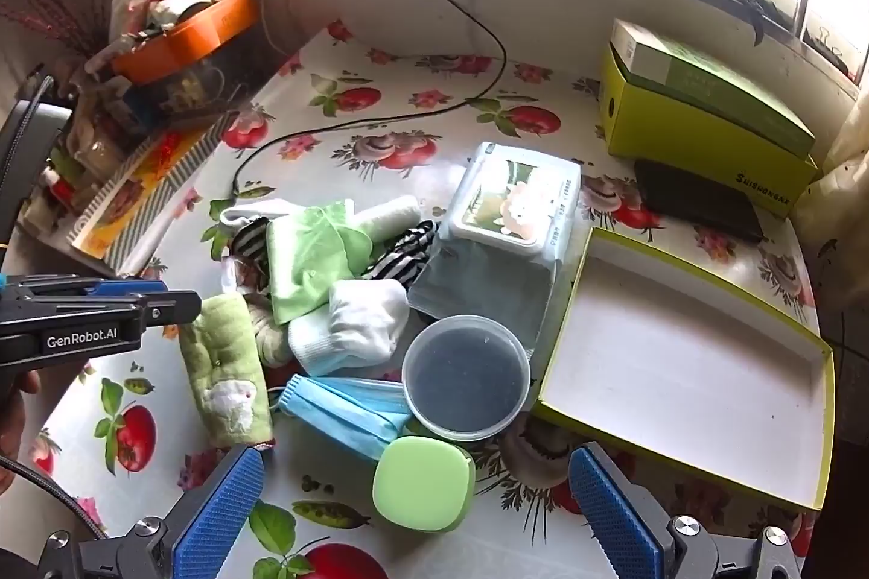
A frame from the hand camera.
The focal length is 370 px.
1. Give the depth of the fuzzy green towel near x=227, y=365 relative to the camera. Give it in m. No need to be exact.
~0.23 metres
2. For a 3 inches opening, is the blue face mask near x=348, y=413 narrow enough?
yes
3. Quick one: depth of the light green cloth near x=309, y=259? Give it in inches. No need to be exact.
~10 inches
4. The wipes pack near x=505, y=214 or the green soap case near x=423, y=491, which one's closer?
the green soap case
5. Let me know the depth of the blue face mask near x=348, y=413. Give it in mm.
~228 millimetres
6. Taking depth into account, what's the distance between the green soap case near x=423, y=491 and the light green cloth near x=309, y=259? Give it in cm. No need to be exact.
~18 centimetres
